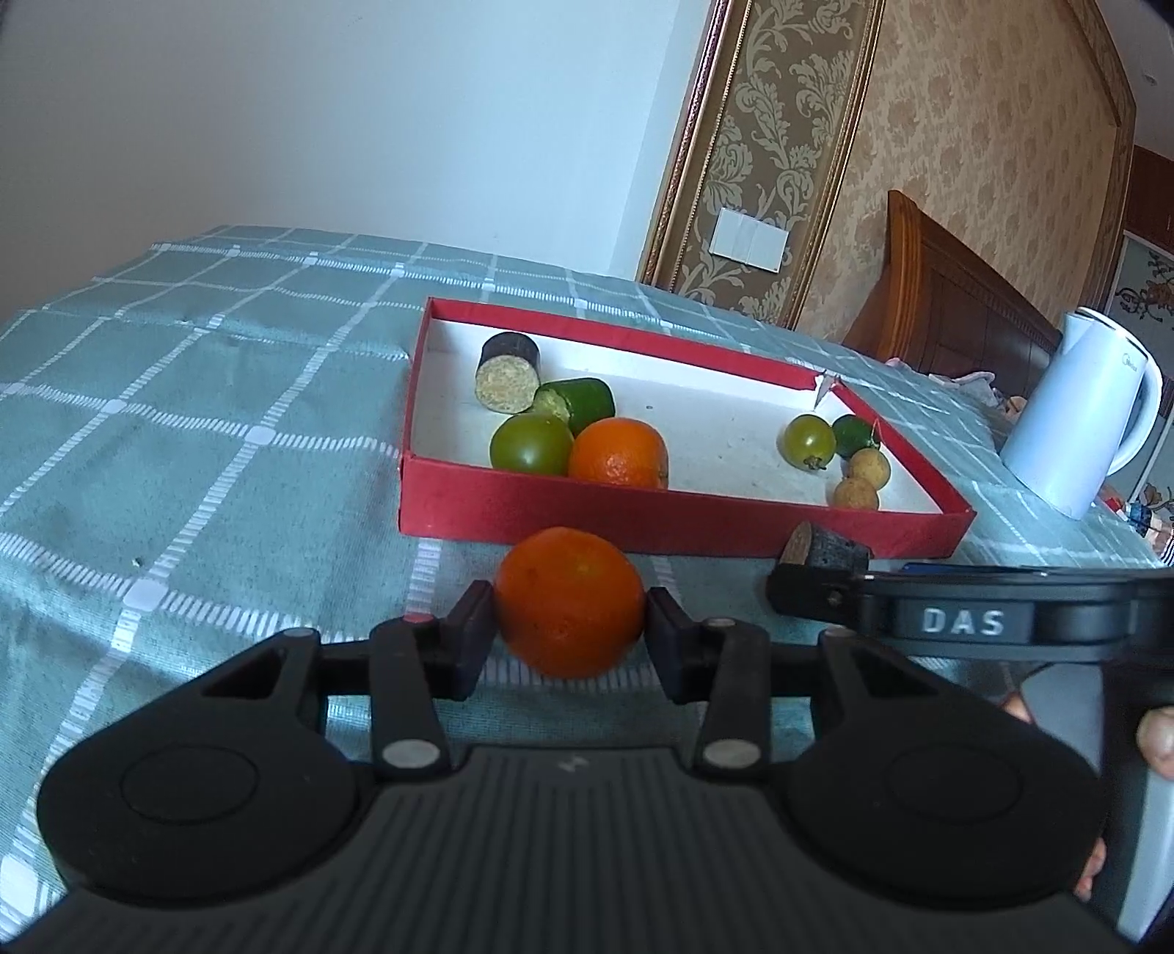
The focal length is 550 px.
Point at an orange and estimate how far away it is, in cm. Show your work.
Location: (569, 597)
Opposite edges: (505, 557), (628, 648)
Size in the image = √((628 - 505)² + (648 - 557)²) = 153 px
True size ≈ 4.0 cm
Distance from the camera = focal length · true size / size in the image = 550 · 4.0 / 153 = 14.4 cm
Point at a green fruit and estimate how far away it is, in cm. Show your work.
Location: (527, 442)
Opposite edges: (492, 438), (570, 448)
Size in the image = √((570 - 492)² + (448 - 438)²) = 79 px
True size ≈ 3.1 cm
Distance from the camera = focal length · true size / size in the image = 550 · 3.1 / 79 = 21.6 cm
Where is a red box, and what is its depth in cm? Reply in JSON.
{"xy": [719, 405], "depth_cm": 36.8}
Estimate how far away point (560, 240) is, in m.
0.894
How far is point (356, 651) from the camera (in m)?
0.094
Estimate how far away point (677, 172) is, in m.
0.793
